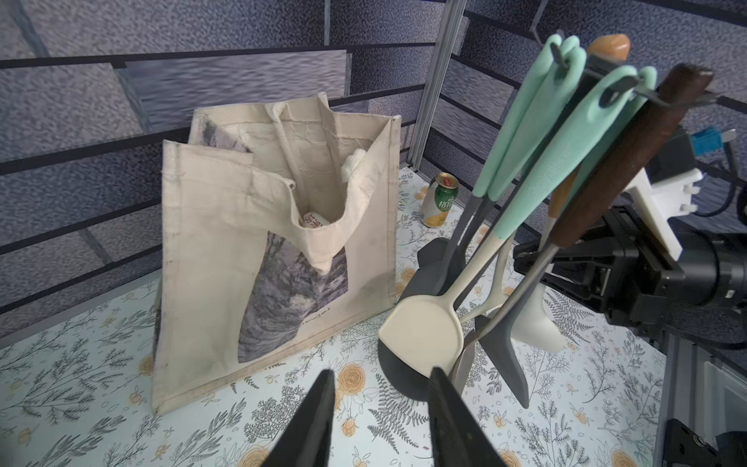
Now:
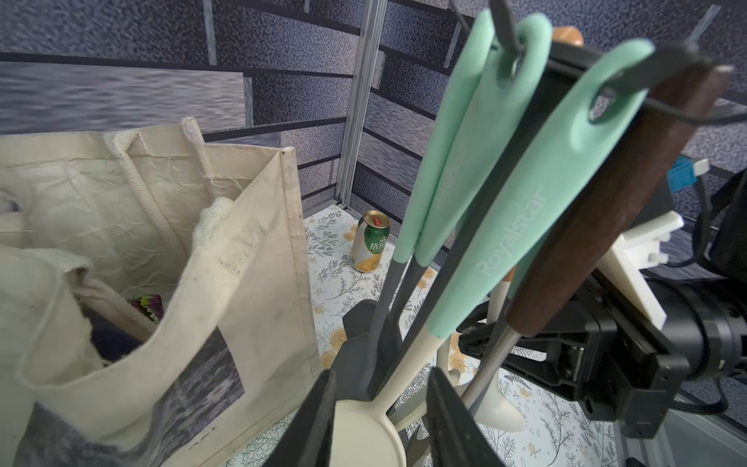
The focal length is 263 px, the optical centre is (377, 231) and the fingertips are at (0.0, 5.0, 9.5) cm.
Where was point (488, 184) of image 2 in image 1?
[544, 140]
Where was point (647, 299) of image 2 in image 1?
[667, 234]
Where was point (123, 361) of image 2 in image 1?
[333, 224]
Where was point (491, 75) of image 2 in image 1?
[551, 77]
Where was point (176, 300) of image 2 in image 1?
[347, 202]
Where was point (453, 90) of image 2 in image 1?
[528, 82]
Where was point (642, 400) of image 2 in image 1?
[647, 303]
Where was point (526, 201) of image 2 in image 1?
[561, 149]
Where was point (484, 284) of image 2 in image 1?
[533, 200]
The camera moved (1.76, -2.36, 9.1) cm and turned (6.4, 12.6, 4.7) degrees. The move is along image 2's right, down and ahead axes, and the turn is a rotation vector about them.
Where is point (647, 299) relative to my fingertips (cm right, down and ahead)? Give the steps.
Match in image 1: (667, 234)
Lens distortion: small
With the camera's turn undone = (667, 234) rotated by (-6.4, -12.6, -4.7) degrees = (564, 243)
Shift in x = 564 - 647 = -83 px
Pixels from centre = 564 - 377 = 187 px
Depth = (focal length · move right - pixels from centre · move ahead) / shift = (263 · 1.76 - 187 · 9.1) / (-83) = (462.88 - 1701.7) / (-83) = -1238.82 / (-83) = 14.9 cm
Right of the camera ≈ 15.4 cm
Down from the camera ≈ 3.6 cm
From the fingertips = (right, down, depth) - fingertips = (15.4, 3.6, 14.9) - (0.0, 5.0, 9.5) = (15.4, -1.4, 5.4) cm
Would the fingertips close on that exact spot? no
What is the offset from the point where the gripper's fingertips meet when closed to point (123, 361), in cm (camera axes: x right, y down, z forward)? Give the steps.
Match in image 1: (333, 224)
Lens distortion: small
With the camera's turn undone = (333, 224) rotated by (-6.4, -12.6, -4.7) degrees = (271, 260)
Shift in x = 271 - 123 = 148 px
Pixels from centre = 271 - 377 = -106 px
Depth = (focal length · move right - pixels from centre · move ahead) / shift = (263 · 1.76 - (-106) · 9.1) / 148 = (462.88 - (-964.6)) / 148 = 1427.48 / 148 = 9.6 cm
Right of the camera ≈ -9.3 cm
Down from the camera ≈ 4.5 cm
From the fingertips = (right, down, depth) - fingertips = (-9.3, 4.5, 9.6) - (0.0, 5.0, 9.5) = (-9.3, -0.5, 0.1) cm
Would the fingertips close on that exact spot? no
